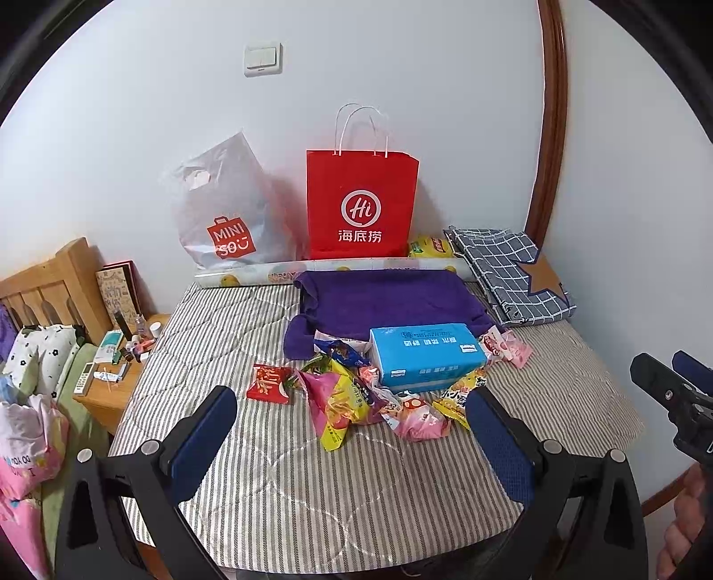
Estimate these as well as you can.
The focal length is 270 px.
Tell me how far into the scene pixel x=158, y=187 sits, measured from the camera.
Pixel x=158, y=187 has a depth from the camera of 535 mm.
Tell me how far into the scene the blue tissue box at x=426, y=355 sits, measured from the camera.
The blue tissue box at x=426, y=355 has a depth from the camera of 343 mm.
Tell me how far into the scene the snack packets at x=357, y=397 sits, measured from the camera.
The snack packets at x=357, y=397 has a depth from the camera of 288 mm.
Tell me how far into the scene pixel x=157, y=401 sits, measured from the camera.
Pixel x=157, y=401 has a depth from the camera of 313 mm.
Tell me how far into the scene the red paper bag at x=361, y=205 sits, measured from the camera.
The red paper bag at x=361, y=205 has a depth from the camera of 550 mm.
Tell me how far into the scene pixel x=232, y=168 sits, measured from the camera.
Pixel x=232, y=168 has a depth from the camera of 418 mm.
